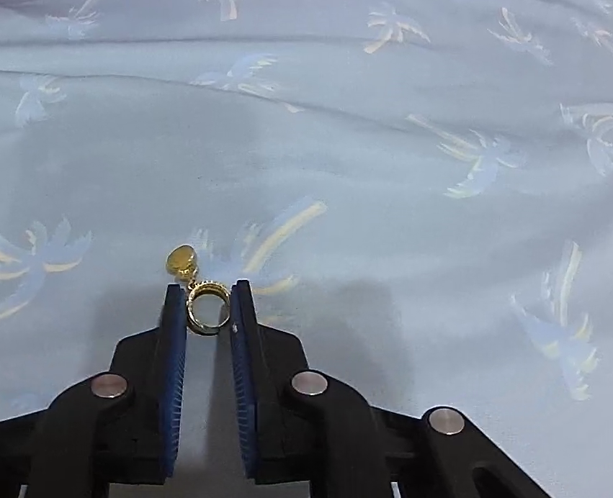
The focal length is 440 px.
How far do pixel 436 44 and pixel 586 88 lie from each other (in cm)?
9.4

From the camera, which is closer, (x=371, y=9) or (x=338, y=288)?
(x=338, y=288)

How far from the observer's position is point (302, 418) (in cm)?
8.0

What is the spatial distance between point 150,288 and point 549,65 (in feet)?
0.770

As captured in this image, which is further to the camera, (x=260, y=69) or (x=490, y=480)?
(x=260, y=69)

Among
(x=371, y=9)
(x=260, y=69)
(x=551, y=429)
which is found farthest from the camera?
(x=371, y=9)

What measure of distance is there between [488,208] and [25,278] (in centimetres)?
16.3

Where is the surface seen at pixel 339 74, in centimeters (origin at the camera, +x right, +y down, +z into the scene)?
(1.7, -7.6, 18.9)

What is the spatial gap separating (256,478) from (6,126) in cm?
17.8

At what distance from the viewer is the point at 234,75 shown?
7.23 inches

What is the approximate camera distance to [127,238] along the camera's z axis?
0.139 metres

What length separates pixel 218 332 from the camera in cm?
12.5

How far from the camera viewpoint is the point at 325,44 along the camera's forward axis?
0.200m

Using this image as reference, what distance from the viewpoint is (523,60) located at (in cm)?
21.2

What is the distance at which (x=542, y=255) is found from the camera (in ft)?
0.480

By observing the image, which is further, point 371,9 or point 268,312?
point 371,9

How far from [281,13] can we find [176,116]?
0.321 feet

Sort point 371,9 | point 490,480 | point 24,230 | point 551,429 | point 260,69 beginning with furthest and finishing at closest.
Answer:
1. point 371,9
2. point 260,69
3. point 24,230
4. point 551,429
5. point 490,480

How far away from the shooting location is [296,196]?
15.1cm

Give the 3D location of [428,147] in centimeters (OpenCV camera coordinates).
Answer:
(4.9, -3.8, 16.7)

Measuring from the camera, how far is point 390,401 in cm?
11.9

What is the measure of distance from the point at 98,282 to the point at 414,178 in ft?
0.375

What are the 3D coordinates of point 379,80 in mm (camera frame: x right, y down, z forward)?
(35, -73, 189)
